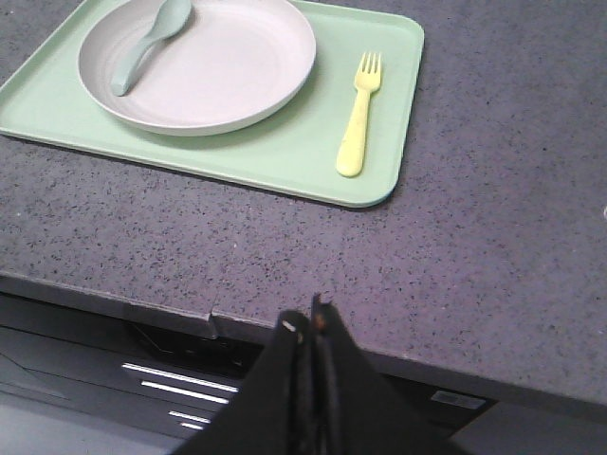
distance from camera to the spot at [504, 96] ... 0.46 m
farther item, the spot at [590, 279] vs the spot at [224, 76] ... The spot at [224, 76]
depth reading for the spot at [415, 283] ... 0.34 m
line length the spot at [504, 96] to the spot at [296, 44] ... 0.21 m
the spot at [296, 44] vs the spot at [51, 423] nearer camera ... The spot at [296, 44]
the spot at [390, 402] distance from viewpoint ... 0.07 m
